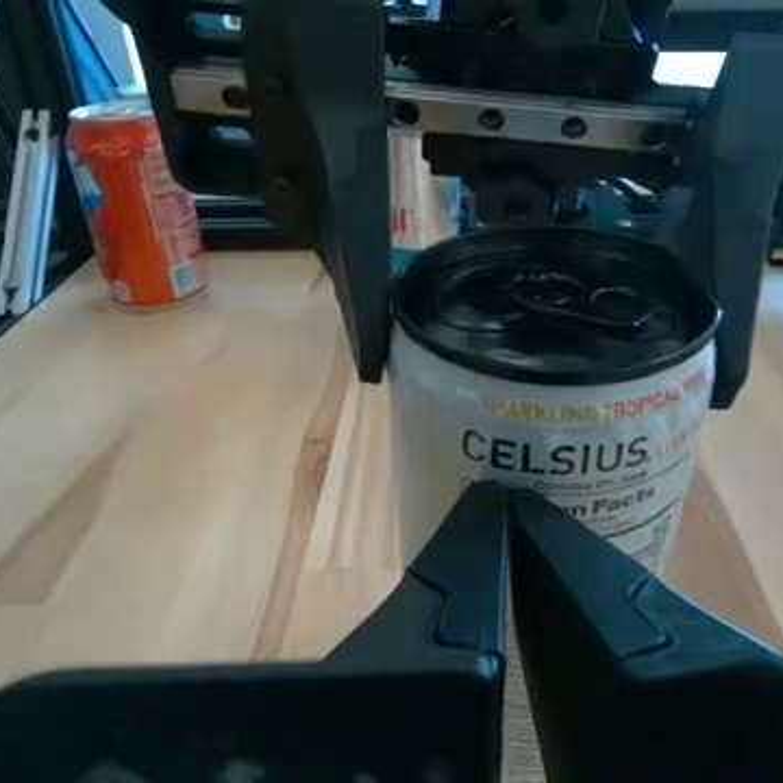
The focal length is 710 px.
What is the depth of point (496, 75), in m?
0.166
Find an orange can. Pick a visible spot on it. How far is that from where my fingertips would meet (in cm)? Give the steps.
Where the fingertips would meet: at (521, 513), depth ≈ 10.9 cm
Orange can: at (138, 205), depth ≈ 42.4 cm
Ahead = object depth - fingertip depth = 42.4 - 10.9 = 31.5 cm
Right of the fingertips ≈ -20.1 cm
Down from the fingertips ≈ -13.2 cm
Straight-line distance = sqrt(ahead^2 + right^2 + down^2) = sqrt(31.5^2 + (-20.1)^2 + (-13.2)^2) = 39.6 cm
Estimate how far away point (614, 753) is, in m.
0.060
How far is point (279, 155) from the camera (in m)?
0.160
